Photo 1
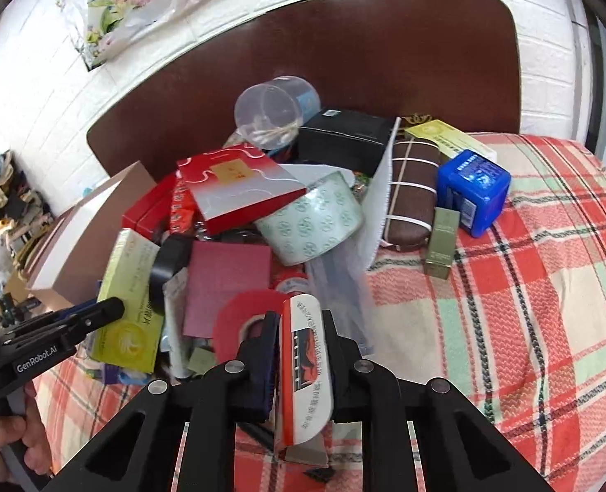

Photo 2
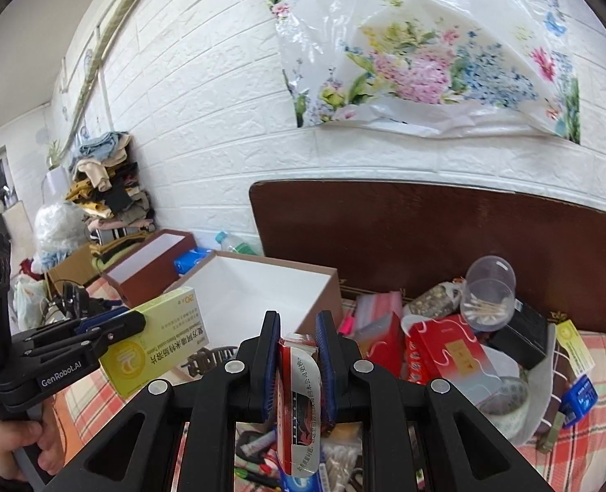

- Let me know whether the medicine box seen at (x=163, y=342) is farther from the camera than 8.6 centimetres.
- Yes.
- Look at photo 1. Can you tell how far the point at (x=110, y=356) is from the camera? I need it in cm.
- About 14.7 centimetres.
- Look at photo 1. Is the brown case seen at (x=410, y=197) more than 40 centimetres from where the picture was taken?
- No.
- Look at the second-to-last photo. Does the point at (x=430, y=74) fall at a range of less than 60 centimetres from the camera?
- Yes.
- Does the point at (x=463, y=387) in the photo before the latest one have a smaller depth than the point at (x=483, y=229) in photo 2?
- Yes.
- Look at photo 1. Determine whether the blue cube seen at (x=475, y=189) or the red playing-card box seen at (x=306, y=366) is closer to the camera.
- The red playing-card box.
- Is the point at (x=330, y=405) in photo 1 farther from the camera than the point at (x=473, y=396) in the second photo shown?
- No.
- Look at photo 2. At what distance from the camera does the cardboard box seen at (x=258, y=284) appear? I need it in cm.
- About 53.3 centimetres.
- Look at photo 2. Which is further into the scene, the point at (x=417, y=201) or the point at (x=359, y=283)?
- The point at (x=359, y=283).
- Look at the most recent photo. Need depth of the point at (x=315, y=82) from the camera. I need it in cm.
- About 29.9 centimetres.
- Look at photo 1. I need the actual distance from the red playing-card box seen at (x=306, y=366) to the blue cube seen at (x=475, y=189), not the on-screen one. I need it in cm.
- About 18.6 centimetres.
